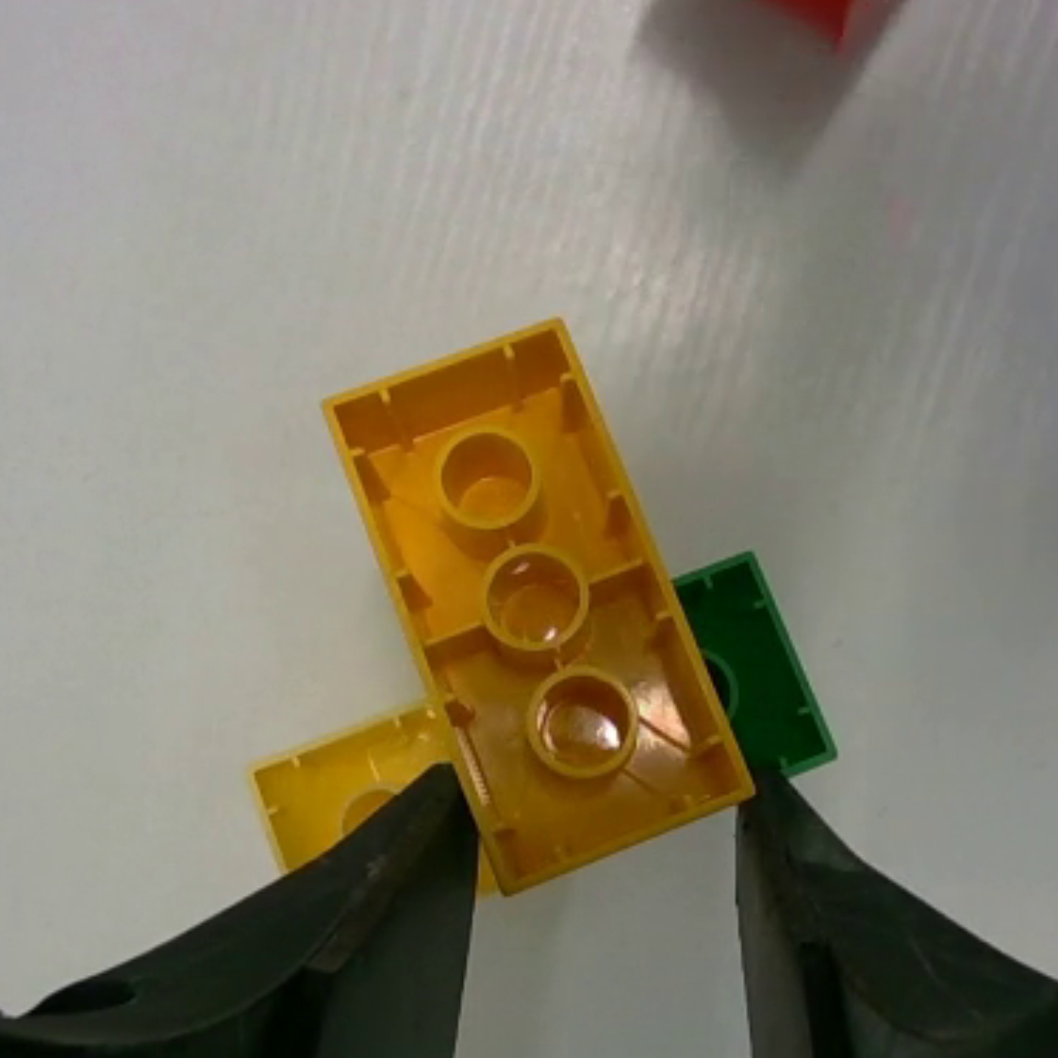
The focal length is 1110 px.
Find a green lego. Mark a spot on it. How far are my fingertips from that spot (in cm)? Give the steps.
Where the fingertips would meet: pixel (603, 795), depth ≈ 14.9 cm
Green lego: pixel (731, 609), depth ≈ 15.8 cm
Forward = object depth - fingertip depth = 15.8 - 14.9 = 0.9 cm
Right of the fingertips ≈ 1.8 cm
Down from the fingertips ≈ -2.6 cm
Total distance = √(forward² + right² + down²) = √(0.9² + 1.8² + (-2.6)²) = 3.3 cm
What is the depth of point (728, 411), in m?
0.184
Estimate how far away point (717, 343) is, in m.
0.182
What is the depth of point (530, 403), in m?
0.145
